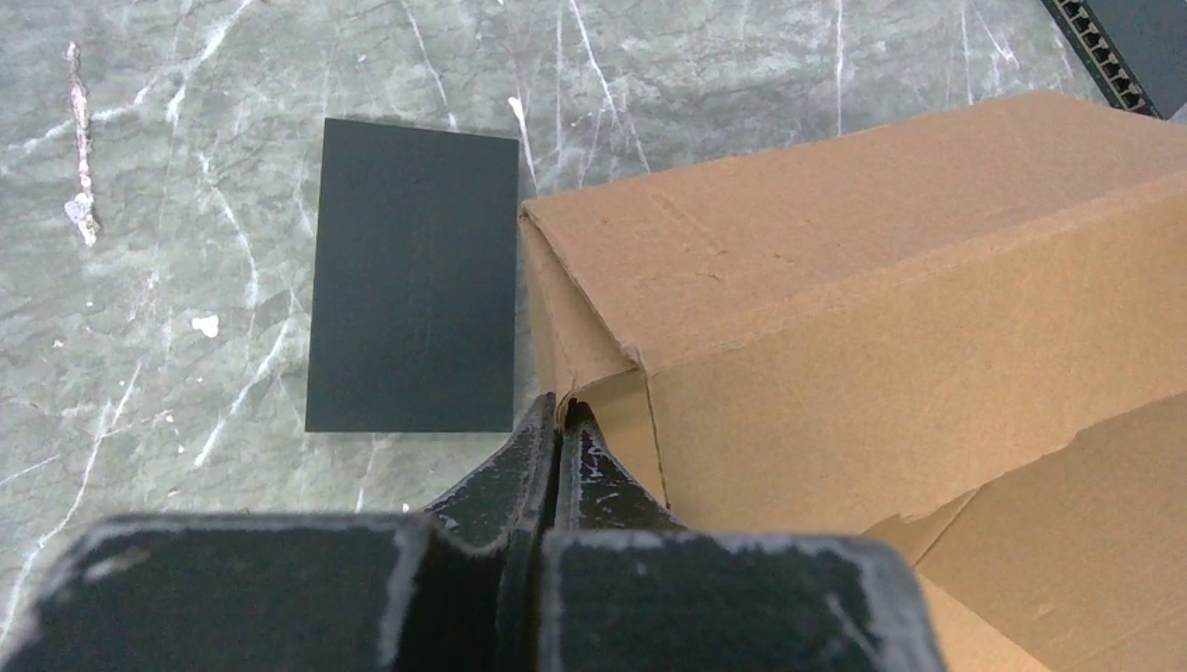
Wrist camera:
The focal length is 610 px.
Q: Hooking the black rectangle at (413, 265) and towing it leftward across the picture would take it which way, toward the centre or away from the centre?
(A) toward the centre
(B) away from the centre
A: (B)
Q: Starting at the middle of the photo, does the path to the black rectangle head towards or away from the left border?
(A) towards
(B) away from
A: (A)
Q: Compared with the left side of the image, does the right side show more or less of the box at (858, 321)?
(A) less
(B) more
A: (B)
